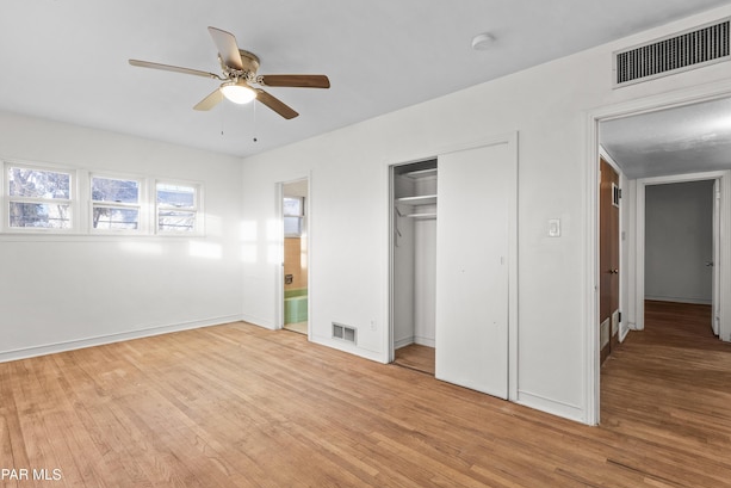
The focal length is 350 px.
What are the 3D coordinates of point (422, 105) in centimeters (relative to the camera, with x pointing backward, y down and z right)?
(-353, -139, 57)

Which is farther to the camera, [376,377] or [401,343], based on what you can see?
[401,343]

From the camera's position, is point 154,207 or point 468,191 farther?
point 154,207

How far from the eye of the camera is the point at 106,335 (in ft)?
14.9

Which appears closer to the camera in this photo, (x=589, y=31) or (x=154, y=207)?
(x=589, y=31)

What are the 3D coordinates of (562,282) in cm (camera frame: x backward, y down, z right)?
(-269, 29, 149)

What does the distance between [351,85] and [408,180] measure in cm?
159

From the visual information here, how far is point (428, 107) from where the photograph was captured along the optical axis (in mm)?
3487

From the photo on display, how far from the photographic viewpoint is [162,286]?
5.04 metres

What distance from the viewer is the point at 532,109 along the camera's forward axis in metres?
2.83

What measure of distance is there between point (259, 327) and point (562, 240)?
173 inches

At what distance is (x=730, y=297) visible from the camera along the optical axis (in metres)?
4.81

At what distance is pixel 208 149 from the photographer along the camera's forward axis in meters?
5.43

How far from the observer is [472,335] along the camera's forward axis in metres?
3.18

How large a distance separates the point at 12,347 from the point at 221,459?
139 inches

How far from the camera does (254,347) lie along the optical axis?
4.37m

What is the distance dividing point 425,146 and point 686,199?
751cm

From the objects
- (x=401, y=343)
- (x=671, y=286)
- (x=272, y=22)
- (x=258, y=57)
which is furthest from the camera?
(x=671, y=286)

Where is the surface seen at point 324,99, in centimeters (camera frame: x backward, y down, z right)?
(-346, -143, -40)

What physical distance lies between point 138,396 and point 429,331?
3123mm

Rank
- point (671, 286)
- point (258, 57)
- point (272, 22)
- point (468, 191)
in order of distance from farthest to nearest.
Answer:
point (671, 286) → point (468, 191) → point (258, 57) → point (272, 22)

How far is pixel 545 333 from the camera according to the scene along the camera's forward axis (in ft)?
9.09

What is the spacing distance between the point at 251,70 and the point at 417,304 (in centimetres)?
322
